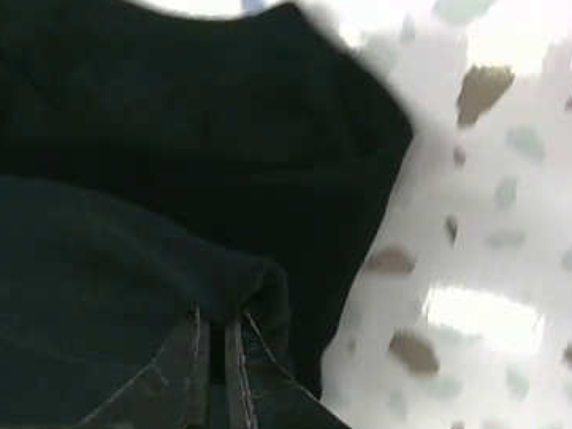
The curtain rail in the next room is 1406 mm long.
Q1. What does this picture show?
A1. A close-up of dark, folded fabric lying on a shiny white speckled surface, with the tips of a gripper at the bottom edge.

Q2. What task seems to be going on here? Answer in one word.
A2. Folding

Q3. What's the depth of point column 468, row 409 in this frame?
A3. The z-distance from the camera to point column 468, row 409 is 244 millimeters.

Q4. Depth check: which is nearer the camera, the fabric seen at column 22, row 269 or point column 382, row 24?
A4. Of the fabric seen at column 22, row 269 and point column 382, row 24, the lower depth value goes to the fabric seen at column 22, row 269.

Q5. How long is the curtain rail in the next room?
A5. 1406 mm

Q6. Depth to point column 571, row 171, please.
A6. The distance from the camera to point column 571, row 171 is 215 millimeters.

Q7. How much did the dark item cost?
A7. The photo can't show what it cost.

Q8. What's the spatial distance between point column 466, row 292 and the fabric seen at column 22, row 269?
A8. The Euclidean distance from point column 466, row 292 to the fabric seen at column 22, row 269 measures 156 millimeters.

